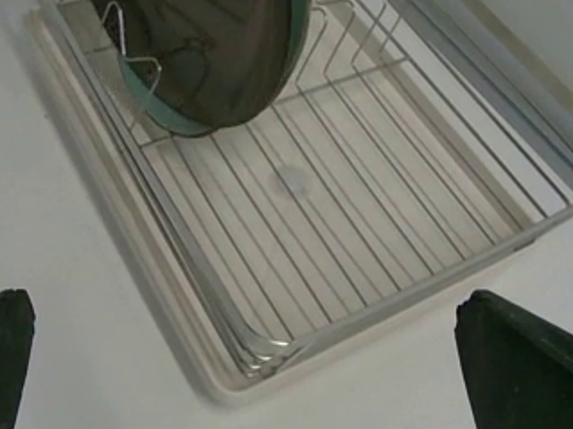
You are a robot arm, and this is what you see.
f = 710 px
Work out how far the dish rack at (388, 216) is from the point at (92, 252). (Unit: millimeters) Answer: 237 mm
Between the point at (487, 354) and the point at (225, 52), how far is it? (Unit: millimeters) Answer: 357 mm
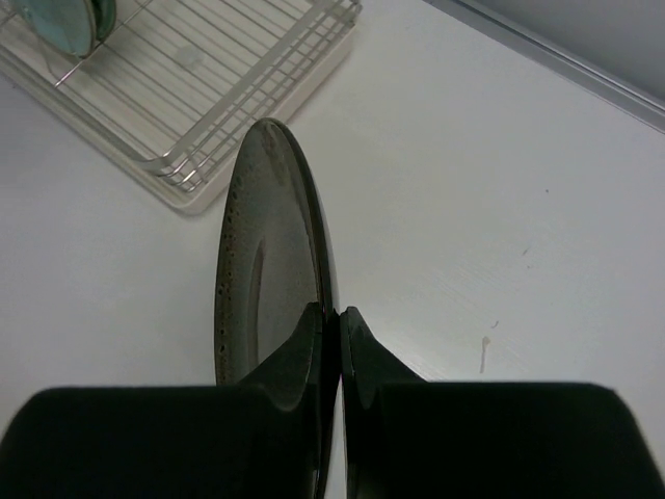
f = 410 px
Work out how far the brown plate at (265, 261) is from the point at (91, 48). (Unit: millimeters) Answer: 319 mm
Between the point at (382, 143) and the point at (631, 134), how far is it? (Unit: millimeters) Answer: 284 mm
